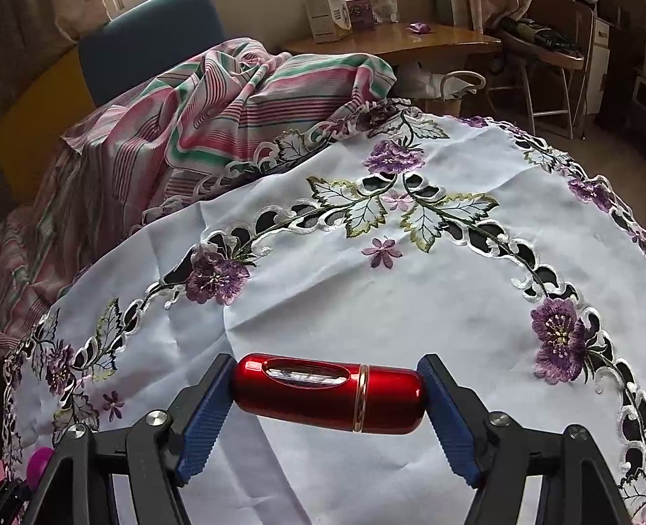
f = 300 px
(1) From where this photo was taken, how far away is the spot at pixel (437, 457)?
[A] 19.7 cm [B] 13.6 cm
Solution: B
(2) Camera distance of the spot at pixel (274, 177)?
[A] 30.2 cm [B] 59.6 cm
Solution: A
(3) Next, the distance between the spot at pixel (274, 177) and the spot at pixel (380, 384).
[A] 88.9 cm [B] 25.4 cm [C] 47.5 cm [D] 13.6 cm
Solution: B
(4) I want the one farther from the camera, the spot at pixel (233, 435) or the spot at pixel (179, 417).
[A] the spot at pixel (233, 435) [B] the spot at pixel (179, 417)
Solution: A
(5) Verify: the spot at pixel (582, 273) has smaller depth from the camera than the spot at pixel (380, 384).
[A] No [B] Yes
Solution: A
